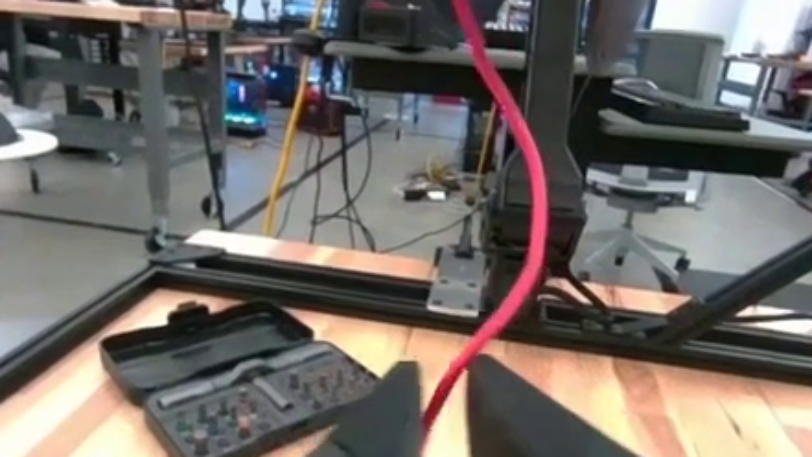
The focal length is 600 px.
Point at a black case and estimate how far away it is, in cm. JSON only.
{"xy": [159, 356], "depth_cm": 49.5}
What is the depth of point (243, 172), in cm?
382.9
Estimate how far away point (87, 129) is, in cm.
301.9
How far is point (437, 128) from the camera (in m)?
5.261
